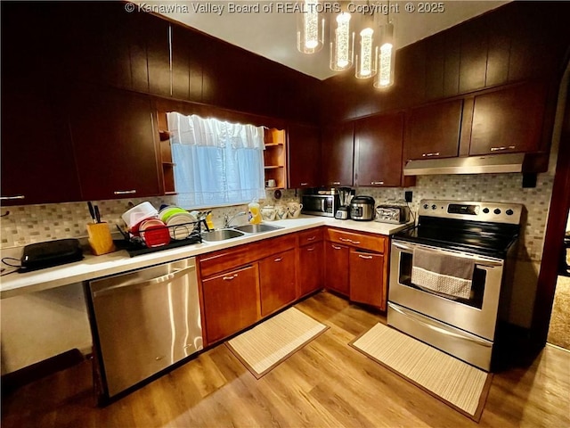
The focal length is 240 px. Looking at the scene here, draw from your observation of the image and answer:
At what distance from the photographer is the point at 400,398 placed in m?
1.53

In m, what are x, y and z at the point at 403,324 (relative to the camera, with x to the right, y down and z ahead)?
(1.05, 0.98, 2.14)

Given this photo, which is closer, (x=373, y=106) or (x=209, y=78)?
(x=209, y=78)

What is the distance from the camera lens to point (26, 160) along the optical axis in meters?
1.41

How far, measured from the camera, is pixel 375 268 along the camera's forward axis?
2312mm

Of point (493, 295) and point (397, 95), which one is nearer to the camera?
point (493, 295)

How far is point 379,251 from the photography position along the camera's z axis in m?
2.27

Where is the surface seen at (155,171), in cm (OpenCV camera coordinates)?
(-101, -33, 187)

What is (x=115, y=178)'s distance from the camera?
1700 mm

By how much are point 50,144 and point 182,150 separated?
916mm

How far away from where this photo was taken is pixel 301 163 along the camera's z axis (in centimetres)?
290

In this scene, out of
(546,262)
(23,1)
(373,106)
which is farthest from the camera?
(373,106)

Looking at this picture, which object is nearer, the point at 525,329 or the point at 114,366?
the point at 114,366

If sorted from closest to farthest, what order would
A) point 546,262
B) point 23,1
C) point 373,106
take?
point 23,1
point 546,262
point 373,106

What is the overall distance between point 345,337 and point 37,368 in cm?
235

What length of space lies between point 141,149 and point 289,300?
6.32ft

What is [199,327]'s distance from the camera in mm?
1864

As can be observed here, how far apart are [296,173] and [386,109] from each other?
1146mm

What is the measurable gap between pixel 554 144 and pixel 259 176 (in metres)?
2.58

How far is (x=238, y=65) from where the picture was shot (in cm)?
218

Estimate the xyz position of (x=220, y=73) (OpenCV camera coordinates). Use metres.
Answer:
(-0.56, -1.23, 2.10)

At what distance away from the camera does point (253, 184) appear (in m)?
2.80

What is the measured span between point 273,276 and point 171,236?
1002 millimetres
